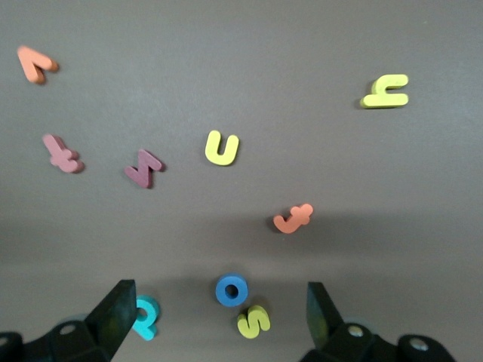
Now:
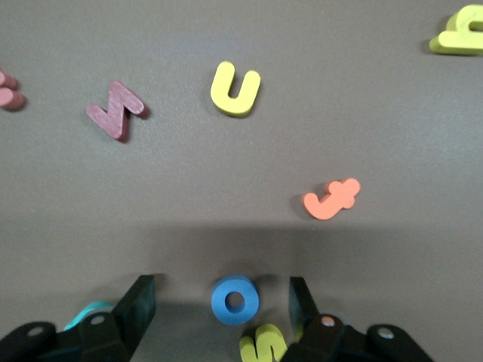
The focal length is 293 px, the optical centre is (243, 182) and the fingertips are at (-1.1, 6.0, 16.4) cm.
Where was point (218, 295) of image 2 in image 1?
[220, 287]
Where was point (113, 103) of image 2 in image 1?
[141, 164]
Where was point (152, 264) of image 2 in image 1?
[174, 268]
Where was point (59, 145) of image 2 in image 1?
[108, 193]
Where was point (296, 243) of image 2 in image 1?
[271, 249]
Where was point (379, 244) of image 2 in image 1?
[330, 246]
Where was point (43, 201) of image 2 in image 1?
[100, 230]
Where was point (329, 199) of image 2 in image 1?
[291, 219]
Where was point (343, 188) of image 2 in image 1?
[301, 211]
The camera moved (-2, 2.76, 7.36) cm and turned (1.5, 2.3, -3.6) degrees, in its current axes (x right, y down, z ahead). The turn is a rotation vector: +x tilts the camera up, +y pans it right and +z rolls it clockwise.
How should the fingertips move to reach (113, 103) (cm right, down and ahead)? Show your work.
Same point in image 1: (141, 164)
Lens distortion: small
Corrected for the turn = (141, 164) rotated by (-1.5, -2.3, 3.6) degrees = (129, 165)
Disparity in y = 165 - 103 = 62 px
Pixels from centre = 165 - 182 = -17 px
Depth = (focal length * move down - pixels from centre * move ahead) / disparity = (293 * 2.76 - (-17) * 7.36) / 62 = (808.68 - (-125.12)) / 62 = 933.8 / 62 = 15.1 cm
Right of the camera = (x - centre x) * depth / focal length = (113 - 243) * 15.1 / 293 = -6.7 cm
Down from the camera = (y - centre y) * depth / focal length = (103 - 182) * 15.1 / 293 = -4.1 cm
From the fingertips = (right, down, depth) - fingertips = (-6.7, -4.1, 15.1) - (-1.1, 6.0, 16.4) = (-5.6, -10.1, -1.3) cm
Between the fingers? no
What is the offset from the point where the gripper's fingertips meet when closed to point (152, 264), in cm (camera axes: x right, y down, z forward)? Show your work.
Same point in image 1: (174, 268)
Lens distortion: small
Corrected for the turn = (174, 268) rotated by (-1.5, -2.3, 3.6) degrees = (155, 272)
Disparity in y = 272 - 264 = 8 px, too small to triangulate
Depth ≈ 15.8 cm
Right of the camera = (x - centre x) * depth / focal length = (152 - 243) * 15.8 / 293 = -4.9 cm
Down from the camera = (y - centre y) * depth / focal length = (264 - 182) * 15.8 / 293 = 4.4 cm
From the fingertips = (right, down, depth) - fingertips = (-4.9, 4.4, 15.8) - (-1.1, 6.0, 16.4) = (-3.8, -1.6, -0.6) cm
Between the fingers? maybe
